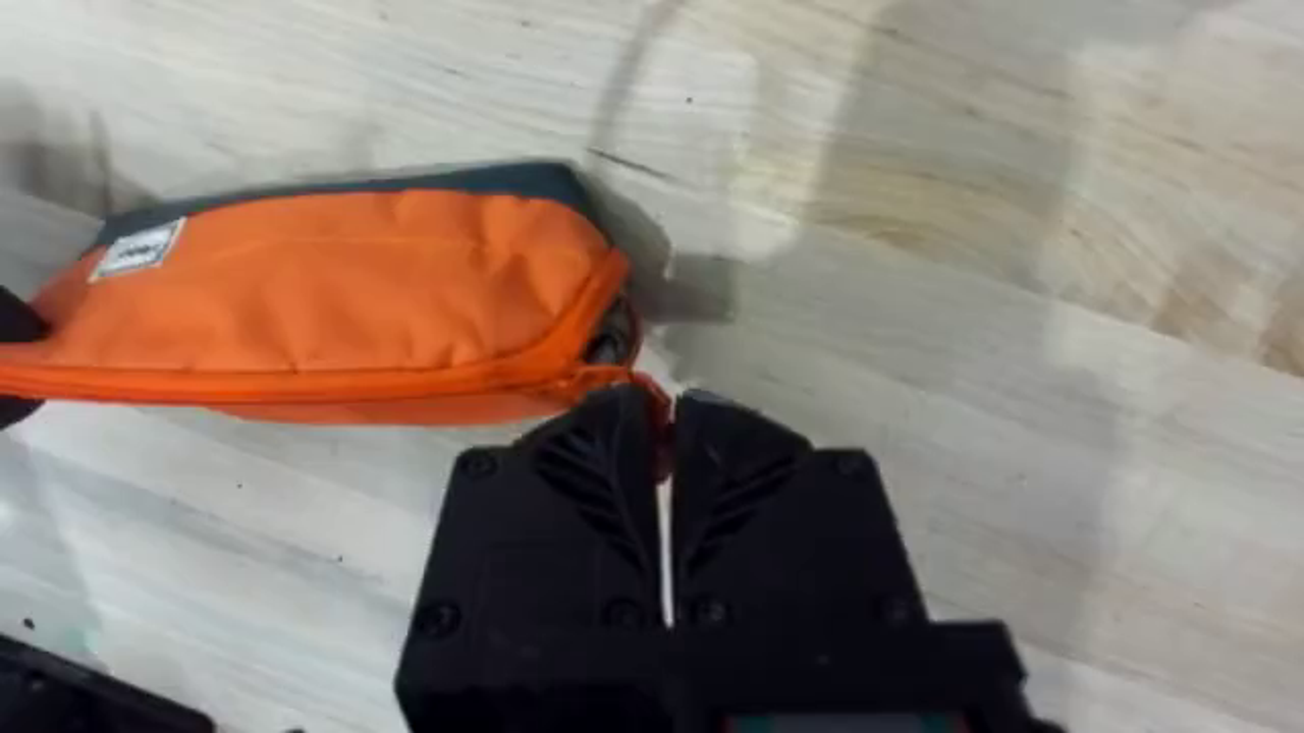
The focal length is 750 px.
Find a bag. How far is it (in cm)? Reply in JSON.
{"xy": [349, 286], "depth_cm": 21.9}
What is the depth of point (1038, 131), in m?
0.231
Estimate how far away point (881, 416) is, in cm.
27.7
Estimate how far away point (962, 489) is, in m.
0.282
